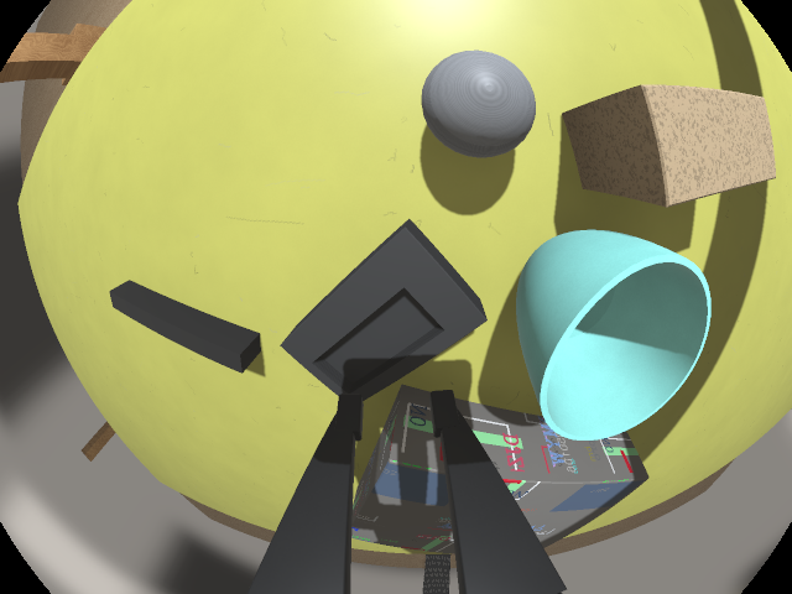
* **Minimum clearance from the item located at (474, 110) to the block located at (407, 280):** 3.5 cm
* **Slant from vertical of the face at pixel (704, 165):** 90°
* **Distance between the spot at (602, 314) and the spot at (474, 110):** 12.7 cm
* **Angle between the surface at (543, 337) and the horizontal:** 89°
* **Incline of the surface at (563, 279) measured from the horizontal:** 88°
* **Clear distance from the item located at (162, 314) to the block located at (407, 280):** 3.0 cm
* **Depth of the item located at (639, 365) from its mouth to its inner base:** 6.3 cm
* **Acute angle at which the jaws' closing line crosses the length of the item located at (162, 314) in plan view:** 15°
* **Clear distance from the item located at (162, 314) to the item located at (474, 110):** 15.0 cm
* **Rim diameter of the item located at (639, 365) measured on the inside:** 7.4 cm
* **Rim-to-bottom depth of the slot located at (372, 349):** 0.9 cm
